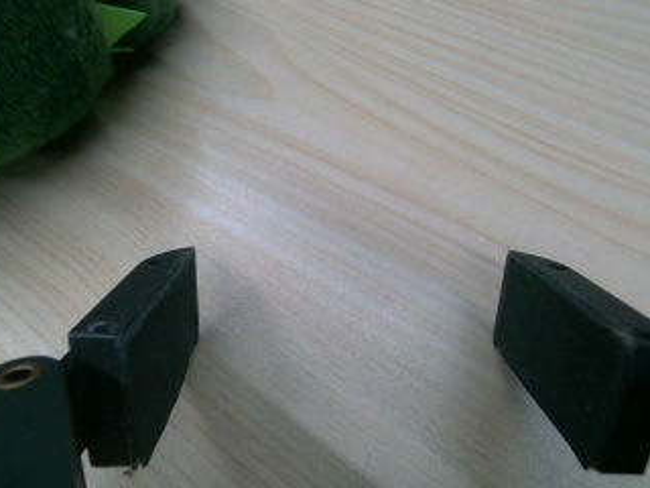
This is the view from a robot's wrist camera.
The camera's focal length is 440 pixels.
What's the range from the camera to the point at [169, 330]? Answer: Close to 2.9 in.
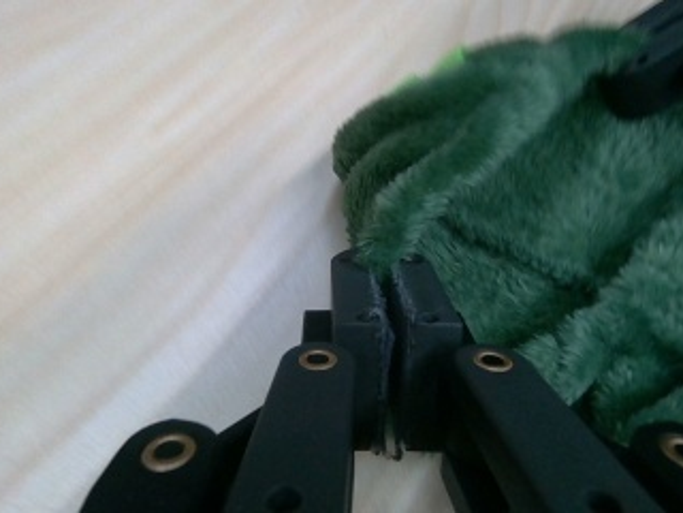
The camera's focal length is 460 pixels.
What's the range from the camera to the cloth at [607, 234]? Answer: Close to 4.7 in.
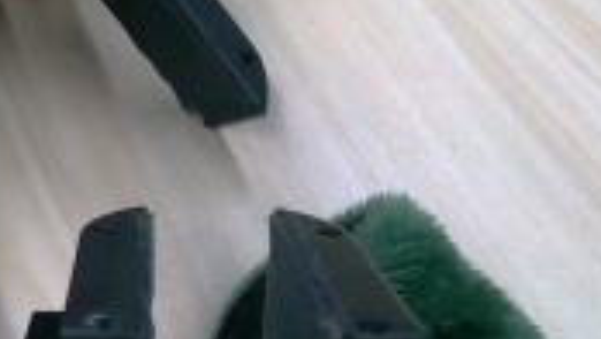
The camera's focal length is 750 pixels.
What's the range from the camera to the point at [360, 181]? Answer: Close to 6.7 in.
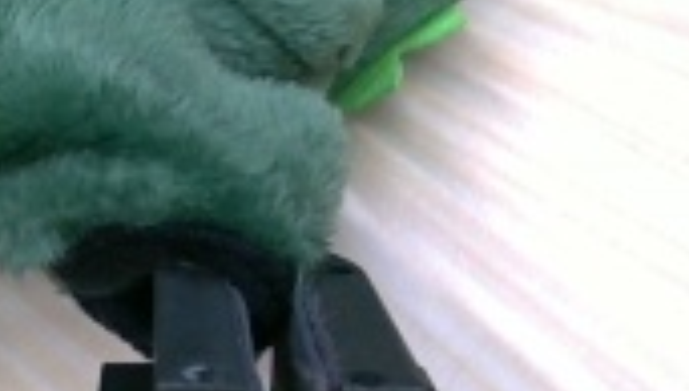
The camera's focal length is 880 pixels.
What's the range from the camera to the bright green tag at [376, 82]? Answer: Close to 8.0 in.
